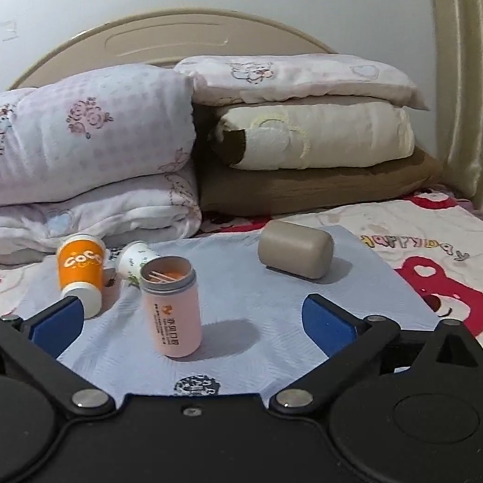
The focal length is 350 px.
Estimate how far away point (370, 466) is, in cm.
3.7
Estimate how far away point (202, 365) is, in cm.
36.9
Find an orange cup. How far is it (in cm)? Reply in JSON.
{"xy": [81, 253], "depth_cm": 50.9}
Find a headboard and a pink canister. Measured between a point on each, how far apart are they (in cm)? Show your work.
Headboard: at (162, 38), depth ≈ 98.8 cm
Pink canister: at (167, 278), depth ≈ 36.4 cm
Offset across the image ≈ 64.8 cm
Depth offset = 98.8 - 36.4 = 62.4 cm
Distance = sqrt(offset across the image^2 + depth offset^2) = sqrt(64.8^2 + 62.4^2) = 90.0 cm
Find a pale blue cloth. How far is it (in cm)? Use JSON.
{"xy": [257, 347], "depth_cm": 38.6}
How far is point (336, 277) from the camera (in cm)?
49.7
